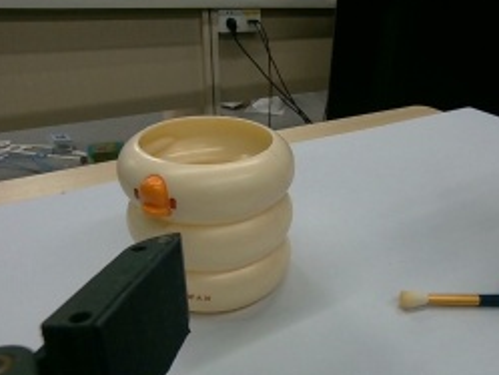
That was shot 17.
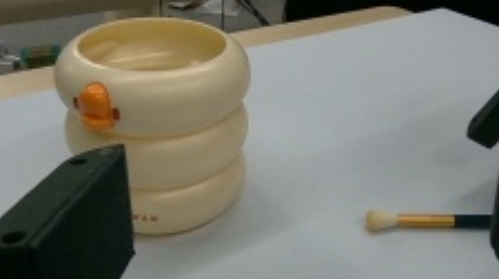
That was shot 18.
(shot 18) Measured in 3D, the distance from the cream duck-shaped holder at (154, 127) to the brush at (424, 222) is 16.8 centimetres.
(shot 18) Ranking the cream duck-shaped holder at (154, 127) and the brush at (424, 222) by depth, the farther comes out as the brush.
